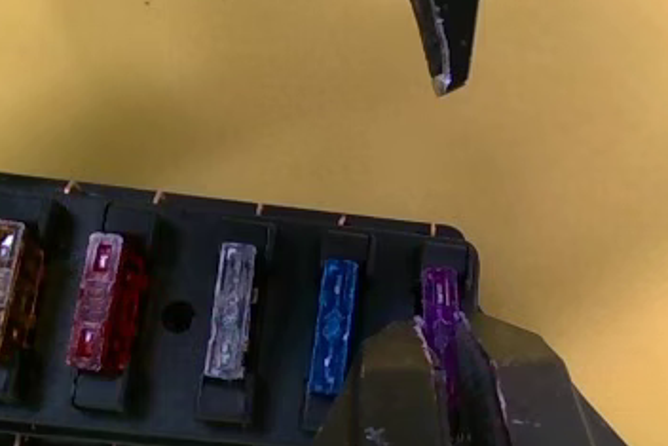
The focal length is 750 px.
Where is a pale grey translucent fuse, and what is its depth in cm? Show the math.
Location: (236, 260)
Edge pixels: (223, 377), (239, 243)
Size in the image = √((239 - 223)² + (377 - 243)²) = 135 px
Actual size ≈ 2.1 cm
Distance = focal length × actual size / size in the image = 750 × 2.1 / 135 = 11.7 cm
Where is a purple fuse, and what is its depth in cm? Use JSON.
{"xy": [439, 279], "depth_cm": 11.9}
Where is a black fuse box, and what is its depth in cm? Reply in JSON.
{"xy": [156, 426], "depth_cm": 11.7}
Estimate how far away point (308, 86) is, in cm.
15.2
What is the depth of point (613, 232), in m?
0.150
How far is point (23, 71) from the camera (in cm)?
14.7
